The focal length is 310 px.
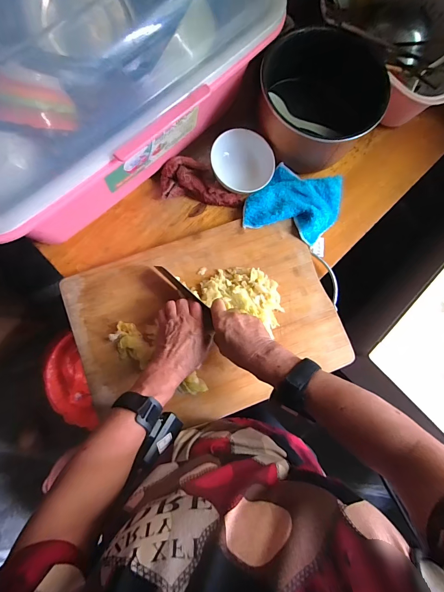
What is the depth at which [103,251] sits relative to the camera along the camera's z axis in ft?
1.865

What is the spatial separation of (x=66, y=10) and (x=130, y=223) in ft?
0.970

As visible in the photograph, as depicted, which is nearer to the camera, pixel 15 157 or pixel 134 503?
pixel 134 503

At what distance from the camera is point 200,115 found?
53.1 cm

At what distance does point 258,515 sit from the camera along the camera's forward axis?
0.754ft

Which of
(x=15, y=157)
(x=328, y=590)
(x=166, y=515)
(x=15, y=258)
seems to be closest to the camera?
(x=328, y=590)

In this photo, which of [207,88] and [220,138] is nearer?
[207,88]

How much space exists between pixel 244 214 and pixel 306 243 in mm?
127

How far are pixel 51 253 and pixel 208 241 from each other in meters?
0.278

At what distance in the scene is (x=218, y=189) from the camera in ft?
1.859

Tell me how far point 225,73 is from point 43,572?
54.9 cm

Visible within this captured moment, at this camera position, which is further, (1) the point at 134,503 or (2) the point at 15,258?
(2) the point at 15,258

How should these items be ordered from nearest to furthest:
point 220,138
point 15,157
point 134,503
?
point 134,503
point 15,157
point 220,138

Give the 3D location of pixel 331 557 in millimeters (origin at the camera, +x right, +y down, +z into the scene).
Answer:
(69, 165, 196)

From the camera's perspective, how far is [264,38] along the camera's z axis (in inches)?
17.07

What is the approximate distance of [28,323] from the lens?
1203mm

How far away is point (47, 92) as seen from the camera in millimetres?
399

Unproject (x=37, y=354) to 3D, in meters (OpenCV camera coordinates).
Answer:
(-0.731, 0.231, 1.228)

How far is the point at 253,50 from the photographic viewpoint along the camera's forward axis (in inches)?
16.91

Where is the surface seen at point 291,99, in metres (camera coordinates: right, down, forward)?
(0.137, -0.387, 0.612)

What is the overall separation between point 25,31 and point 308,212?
483 mm

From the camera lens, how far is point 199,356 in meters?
0.464

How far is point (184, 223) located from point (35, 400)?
3.487 ft
